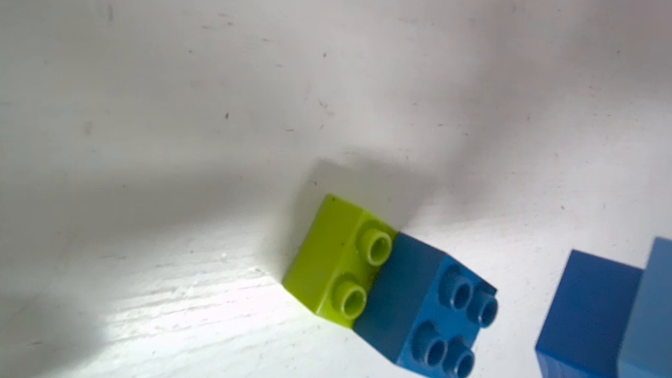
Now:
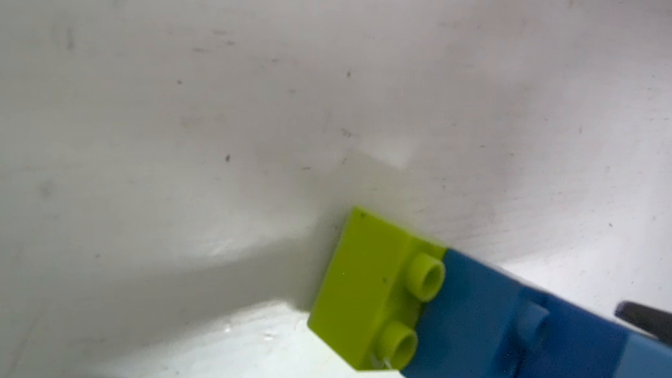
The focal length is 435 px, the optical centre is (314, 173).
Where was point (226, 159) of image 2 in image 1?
[225, 116]
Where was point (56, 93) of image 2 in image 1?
[99, 53]
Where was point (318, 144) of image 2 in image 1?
[300, 110]
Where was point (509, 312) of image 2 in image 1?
moved
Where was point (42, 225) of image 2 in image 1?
[83, 157]
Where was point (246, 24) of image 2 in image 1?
[243, 9]
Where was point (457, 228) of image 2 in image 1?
[420, 195]
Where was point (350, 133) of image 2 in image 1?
[326, 103]
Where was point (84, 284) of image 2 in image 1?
[112, 209]
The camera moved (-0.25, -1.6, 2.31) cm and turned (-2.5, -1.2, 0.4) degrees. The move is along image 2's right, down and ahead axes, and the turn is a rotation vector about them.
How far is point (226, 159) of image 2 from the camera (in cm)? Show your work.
Same point in image 1: (225, 116)
Lens distortion: small
Corrected for the turn = (225, 116) rotated by (2.5, 1.2, -0.4) degrees = (233, 97)
Disparity in y = 97 - 159 = -62 px
Pixels from centre = 97 - 173 = -76 px
Depth = (focal length · move down - pixels from centre · move ahead) / disparity = (435 · (-1.6) - (-76) · 2.31) / (-62) = (-696 - (-175.56)) / (-62) = -520.44 / (-62) = 8.4 cm
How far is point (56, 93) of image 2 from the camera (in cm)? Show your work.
Same point in image 1: (99, 53)
Lens distortion: small, but non-square pixels can throw off triangulation
Depth by eye ≈ 7.2 cm
